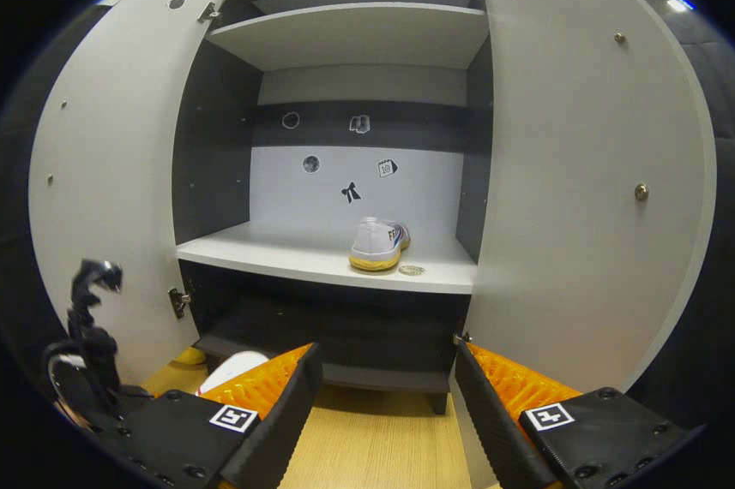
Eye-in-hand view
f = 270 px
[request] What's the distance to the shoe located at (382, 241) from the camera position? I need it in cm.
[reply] 35
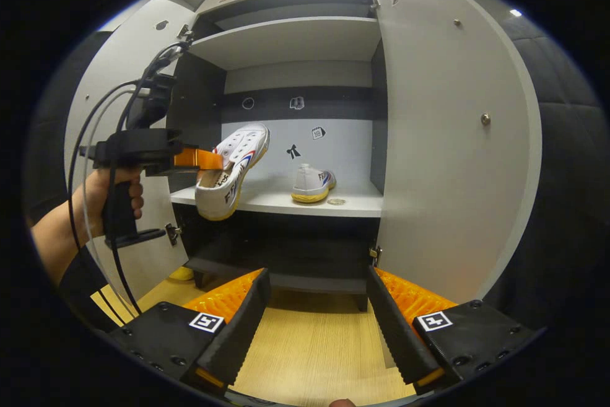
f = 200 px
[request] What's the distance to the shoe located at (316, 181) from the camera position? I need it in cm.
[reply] 36
